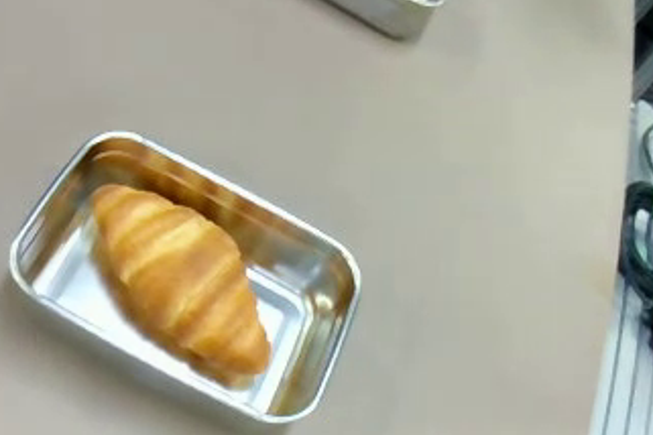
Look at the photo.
max dimension of the ridged golden roll at (180,277) = 127 millimetres
the ridged golden roll at (180,277) aperture needed = 77 millimetres
the ridged golden roll at (180,277) distance from lens = 415 millimetres
